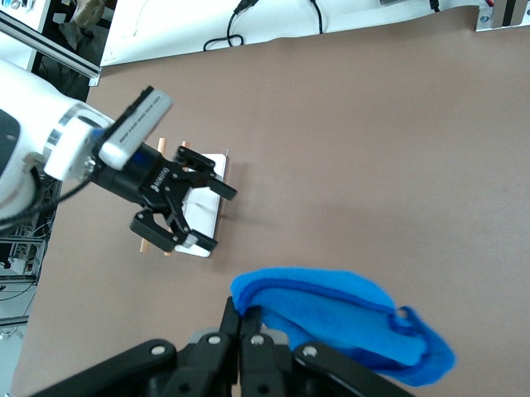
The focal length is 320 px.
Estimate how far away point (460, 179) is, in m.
0.51
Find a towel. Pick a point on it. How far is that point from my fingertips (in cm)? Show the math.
Where the fingertips would meet: pixel (245, 316), depth ≈ 16.4 cm
Towel: pixel (348, 319), depth ≈ 15.9 cm
Forward = object depth - fingertip depth = 15.9 - 16.4 = -0.5 cm
Right of the fingertips ≈ 5.1 cm
Down from the fingertips ≈ 0.0 cm
Total distance = √(forward² + right² + down²) = √((-0.5)² + 5.1² + 0.0²) = 5.1 cm
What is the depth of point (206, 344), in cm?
11.5
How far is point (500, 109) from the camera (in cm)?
49.4
